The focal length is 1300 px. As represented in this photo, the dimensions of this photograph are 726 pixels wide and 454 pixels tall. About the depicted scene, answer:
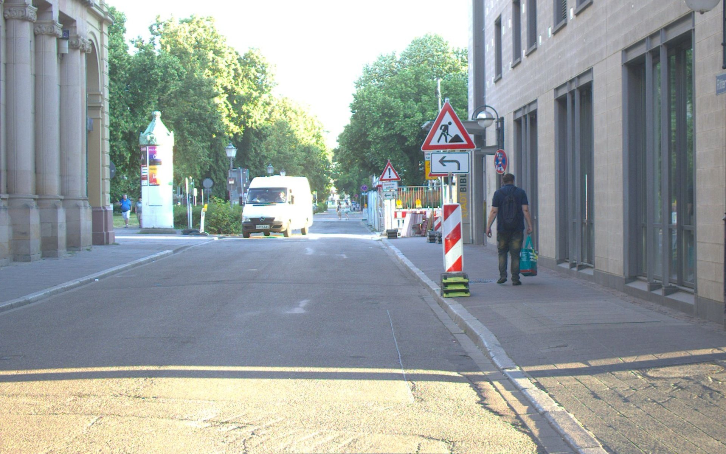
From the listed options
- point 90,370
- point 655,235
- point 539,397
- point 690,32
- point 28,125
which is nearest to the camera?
point 539,397

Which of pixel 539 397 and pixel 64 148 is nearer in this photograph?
pixel 539 397

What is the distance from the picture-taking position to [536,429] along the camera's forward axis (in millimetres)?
8921

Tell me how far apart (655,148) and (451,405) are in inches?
364

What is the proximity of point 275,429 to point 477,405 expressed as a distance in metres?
1.91

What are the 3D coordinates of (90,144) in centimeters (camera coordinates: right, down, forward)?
(-745, -212, 3569)

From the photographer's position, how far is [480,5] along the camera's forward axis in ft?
134

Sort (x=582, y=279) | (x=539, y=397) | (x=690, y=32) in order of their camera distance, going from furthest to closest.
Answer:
(x=582, y=279) → (x=690, y=32) → (x=539, y=397)

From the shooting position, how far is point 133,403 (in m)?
9.91

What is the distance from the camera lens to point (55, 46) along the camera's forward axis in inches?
1288

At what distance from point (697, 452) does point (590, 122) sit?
1479 cm

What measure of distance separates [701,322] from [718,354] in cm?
290

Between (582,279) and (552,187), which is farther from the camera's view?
(552,187)

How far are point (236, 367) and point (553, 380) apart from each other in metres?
2.90

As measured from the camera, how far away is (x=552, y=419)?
9.23m

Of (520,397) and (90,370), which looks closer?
(520,397)

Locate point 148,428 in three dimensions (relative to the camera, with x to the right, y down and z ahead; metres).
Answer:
(-1.45, 1.39, 8.84)

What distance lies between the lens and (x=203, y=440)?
27.4ft

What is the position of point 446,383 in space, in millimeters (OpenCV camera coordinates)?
(743, 1380, 11197)

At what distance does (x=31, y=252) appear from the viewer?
97.8 ft

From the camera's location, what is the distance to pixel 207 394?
10411 mm

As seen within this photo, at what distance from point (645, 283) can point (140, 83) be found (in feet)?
208

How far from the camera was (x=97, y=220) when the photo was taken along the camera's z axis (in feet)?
118
